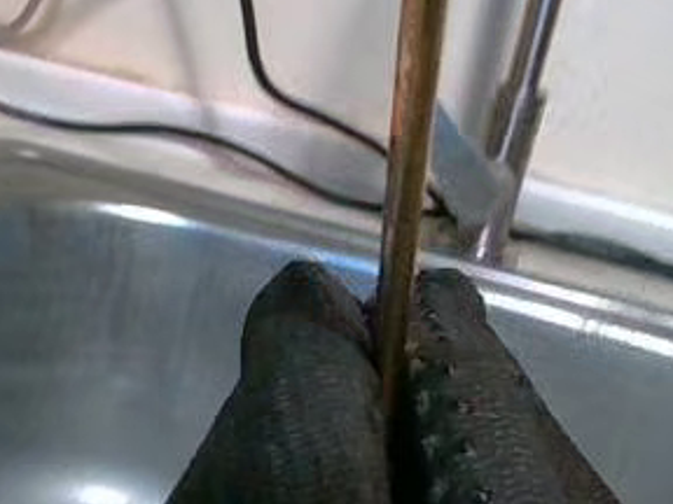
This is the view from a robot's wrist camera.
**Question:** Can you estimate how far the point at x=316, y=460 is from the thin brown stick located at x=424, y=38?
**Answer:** 3.1 cm or so.

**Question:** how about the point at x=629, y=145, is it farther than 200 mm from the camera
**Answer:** yes

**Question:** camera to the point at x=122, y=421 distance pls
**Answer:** Roughly 46.0 cm from the viewpoint.

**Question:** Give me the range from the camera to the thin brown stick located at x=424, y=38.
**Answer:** The thin brown stick located at x=424, y=38 sits about 6.7 cm away.

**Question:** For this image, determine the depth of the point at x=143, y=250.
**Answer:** The camera is 44.6 cm from the point at x=143, y=250.

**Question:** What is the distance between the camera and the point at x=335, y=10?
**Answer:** Estimated at 51.7 cm.

